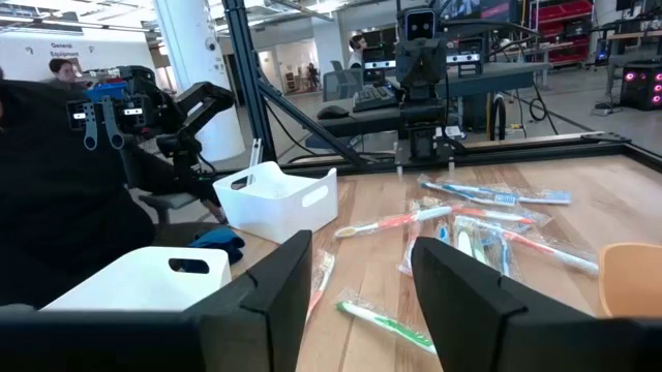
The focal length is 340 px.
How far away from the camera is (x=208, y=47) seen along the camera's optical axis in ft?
10.730

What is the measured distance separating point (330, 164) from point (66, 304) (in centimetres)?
59.3

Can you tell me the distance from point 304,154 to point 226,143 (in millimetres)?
2951

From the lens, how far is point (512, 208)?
50.0cm

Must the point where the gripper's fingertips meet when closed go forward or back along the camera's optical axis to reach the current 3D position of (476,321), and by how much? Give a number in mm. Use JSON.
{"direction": "back", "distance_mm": 41}

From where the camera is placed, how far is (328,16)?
14.306 feet

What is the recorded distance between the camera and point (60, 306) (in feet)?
1.036

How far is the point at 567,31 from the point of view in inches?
186.20

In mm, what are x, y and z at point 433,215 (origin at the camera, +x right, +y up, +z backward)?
(151, -41, -497)

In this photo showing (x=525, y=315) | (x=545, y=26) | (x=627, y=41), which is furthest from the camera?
(x=545, y=26)

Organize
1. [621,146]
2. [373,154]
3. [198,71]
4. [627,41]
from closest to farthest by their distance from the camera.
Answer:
[621,146]
[373,154]
[198,71]
[627,41]

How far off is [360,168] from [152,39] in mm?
5229

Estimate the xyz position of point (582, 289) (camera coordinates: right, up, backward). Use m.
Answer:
(0.248, -0.101, -0.330)

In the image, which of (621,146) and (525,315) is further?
(621,146)

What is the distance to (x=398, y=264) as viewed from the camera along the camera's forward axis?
1.370 feet

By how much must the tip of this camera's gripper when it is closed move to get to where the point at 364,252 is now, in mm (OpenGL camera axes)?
(34, -69, -343)

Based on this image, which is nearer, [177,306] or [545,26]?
[177,306]

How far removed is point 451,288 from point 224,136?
3834 mm

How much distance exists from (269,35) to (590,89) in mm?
4602

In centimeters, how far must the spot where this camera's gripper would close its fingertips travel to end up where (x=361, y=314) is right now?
25.1

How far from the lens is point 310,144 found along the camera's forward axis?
0.963 metres

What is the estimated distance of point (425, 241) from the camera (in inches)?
3.79

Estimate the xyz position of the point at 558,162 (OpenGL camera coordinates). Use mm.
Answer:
(437, 48, -645)

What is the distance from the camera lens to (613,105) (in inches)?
157.22

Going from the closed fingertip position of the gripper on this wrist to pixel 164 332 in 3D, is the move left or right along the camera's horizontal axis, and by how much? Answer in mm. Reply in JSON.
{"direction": "left", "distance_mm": 28}

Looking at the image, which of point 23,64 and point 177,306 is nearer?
point 177,306

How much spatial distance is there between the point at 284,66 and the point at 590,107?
12.703 ft
